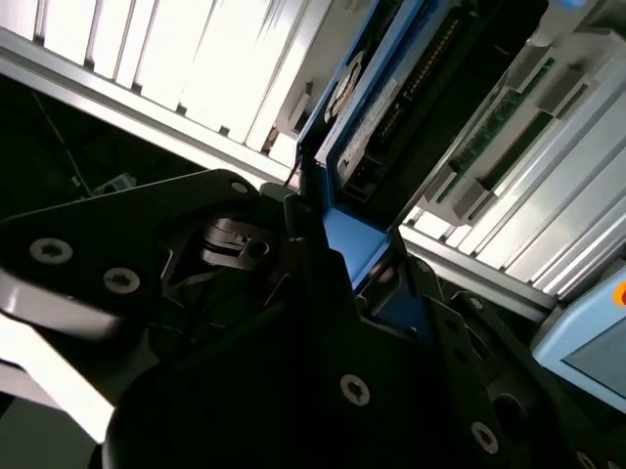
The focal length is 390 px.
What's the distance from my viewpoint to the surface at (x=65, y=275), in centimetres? 6.3 cm.
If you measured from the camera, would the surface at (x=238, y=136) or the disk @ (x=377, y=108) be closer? The disk @ (x=377, y=108).
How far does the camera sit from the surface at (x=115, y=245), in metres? 0.073 m.
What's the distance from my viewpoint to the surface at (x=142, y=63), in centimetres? 31.2 cm.
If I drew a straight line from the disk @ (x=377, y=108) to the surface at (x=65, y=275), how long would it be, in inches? 4.0 in.
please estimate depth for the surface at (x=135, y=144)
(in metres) 1.181 m.
